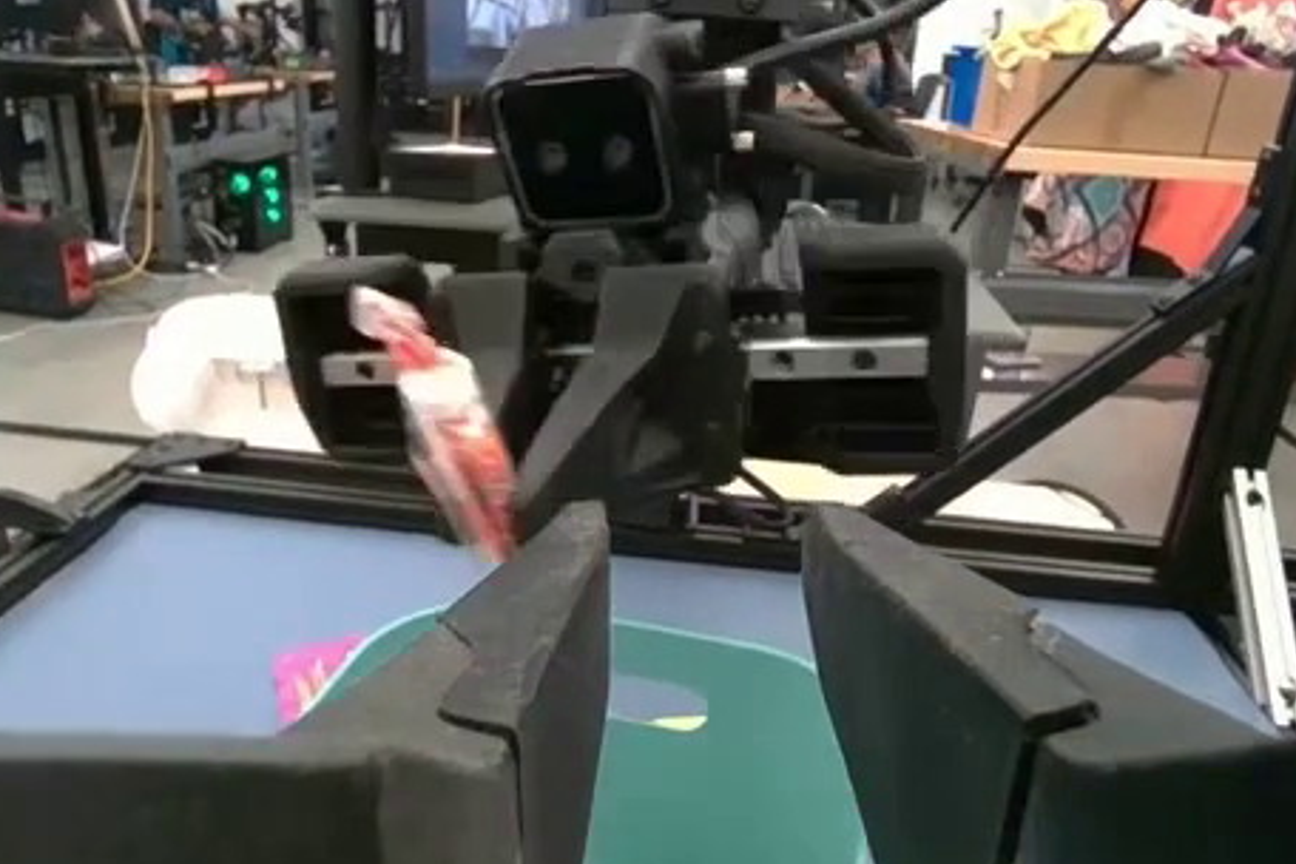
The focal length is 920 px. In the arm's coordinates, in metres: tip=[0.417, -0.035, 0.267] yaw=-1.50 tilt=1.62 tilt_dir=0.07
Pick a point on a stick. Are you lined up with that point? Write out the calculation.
Stick: at (436, 436)
Spot straight below the gripper: below the image
Error right in the image ≈ -0.042 m
Error up in the image ≈ 0.053 m
Image right, in the arm's axes = (cos(yaw), sin(yaw)) = (cos(-1.50), sin(-1.50)) = (0.071, -0.997)
Image up, in the arm's axes = (-sin(yaw), cos(yaw)) = (0.997, 0.071)
Move = error right × image right + error up × image up = -0.042 × (0.071, -0.997) + 0.053 × (0.997, 0.071) = (0.050, 0.046) m
New position = tip + move = (0.417, -0.035) + (0.050, 0.046) = (0.467, 0.011) m
Length of the move = √(0.050² + 0.046²) = 0.068 m
Lined up (within 0.02 m)? 0.068 ≥ 0.02, so no
